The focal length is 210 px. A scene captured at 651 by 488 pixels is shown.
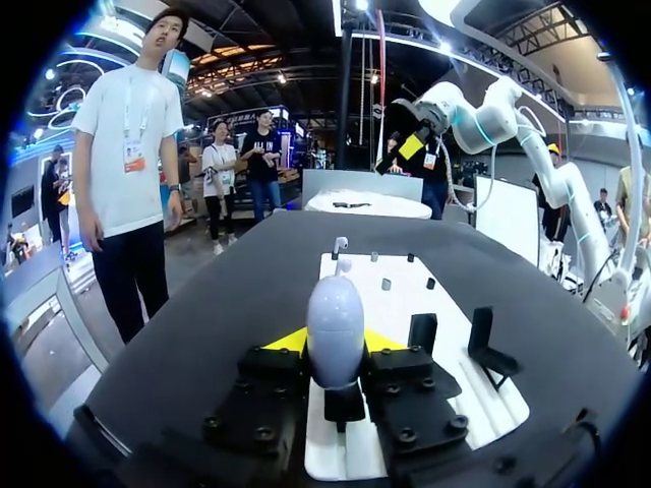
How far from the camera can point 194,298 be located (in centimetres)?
20.7

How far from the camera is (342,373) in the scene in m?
0.082

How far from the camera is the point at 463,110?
1.203 feet

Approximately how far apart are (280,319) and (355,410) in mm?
129

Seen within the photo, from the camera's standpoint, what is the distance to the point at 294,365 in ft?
0.236

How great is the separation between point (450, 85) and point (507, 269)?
1.582 ft

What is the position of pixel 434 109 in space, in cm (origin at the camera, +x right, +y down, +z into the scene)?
(22.0, -30.7, 36.1)

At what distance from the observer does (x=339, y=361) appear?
8.1cm

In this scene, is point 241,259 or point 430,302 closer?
point 430,302

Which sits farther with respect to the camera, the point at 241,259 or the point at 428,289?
the point at 241,259

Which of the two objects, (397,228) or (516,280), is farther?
(397,228)

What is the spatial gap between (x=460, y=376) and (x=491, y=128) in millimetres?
492

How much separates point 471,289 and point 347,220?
1.318 feet

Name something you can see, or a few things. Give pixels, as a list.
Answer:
- pale earbud case (335, 314)

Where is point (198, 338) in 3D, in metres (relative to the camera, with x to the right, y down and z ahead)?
(-0.121, 0.080, 0.150)

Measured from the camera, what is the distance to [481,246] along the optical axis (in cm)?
43.9

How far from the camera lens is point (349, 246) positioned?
0.400m

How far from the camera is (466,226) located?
63.9cm
